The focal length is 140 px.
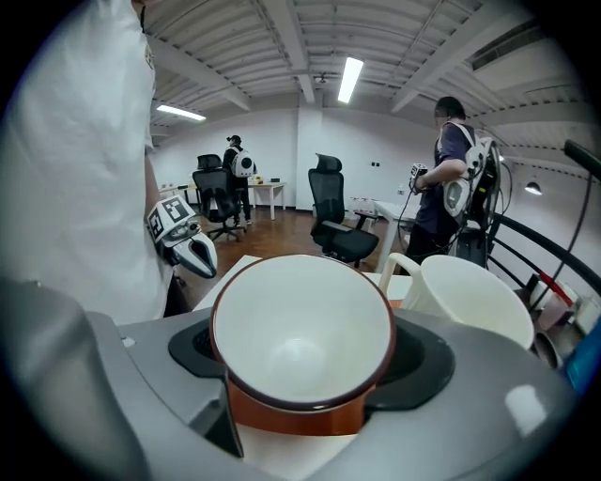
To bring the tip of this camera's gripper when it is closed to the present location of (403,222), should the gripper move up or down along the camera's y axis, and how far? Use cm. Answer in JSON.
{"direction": "up", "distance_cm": 16.1}

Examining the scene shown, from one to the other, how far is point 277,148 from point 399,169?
10.282 feet

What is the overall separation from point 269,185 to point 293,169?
3.135ft

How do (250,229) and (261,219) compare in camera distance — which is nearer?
(250,229)

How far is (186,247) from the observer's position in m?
0.262

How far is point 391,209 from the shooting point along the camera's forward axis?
3.559 ft

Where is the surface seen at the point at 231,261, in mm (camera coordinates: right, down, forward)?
(-930, 330, 1736)

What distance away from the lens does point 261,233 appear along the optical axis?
2490 millimetres

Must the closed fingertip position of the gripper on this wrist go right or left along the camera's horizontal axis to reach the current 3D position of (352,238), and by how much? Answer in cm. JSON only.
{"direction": "right", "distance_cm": 46.5}

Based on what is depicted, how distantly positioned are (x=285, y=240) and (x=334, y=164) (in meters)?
1.389

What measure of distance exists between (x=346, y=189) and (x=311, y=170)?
249.5cm

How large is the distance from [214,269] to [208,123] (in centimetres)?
521.6

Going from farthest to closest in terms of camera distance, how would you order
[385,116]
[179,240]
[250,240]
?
[385,116]
[250,240]
[179,240]

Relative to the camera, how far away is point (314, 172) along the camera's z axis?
1.182 meters

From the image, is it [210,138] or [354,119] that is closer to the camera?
[354,119]

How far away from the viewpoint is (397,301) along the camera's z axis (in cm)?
16.7

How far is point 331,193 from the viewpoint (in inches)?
52.73

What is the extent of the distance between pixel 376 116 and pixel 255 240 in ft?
12.908

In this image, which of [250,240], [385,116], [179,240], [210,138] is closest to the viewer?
[179,240]

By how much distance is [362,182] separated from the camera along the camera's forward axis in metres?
3.236

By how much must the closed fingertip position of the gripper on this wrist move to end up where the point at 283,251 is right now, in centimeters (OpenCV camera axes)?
(-26.5, 15.7, 189.3)

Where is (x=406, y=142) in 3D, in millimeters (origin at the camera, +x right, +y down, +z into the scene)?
(2579, -2340, 2653)

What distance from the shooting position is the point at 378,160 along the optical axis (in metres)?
2.970

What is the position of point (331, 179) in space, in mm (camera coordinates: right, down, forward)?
(296, -563, 1336)

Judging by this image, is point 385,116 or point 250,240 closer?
point 250,240

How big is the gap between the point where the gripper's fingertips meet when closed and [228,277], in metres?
0.249

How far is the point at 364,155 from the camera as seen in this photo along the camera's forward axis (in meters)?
2.995
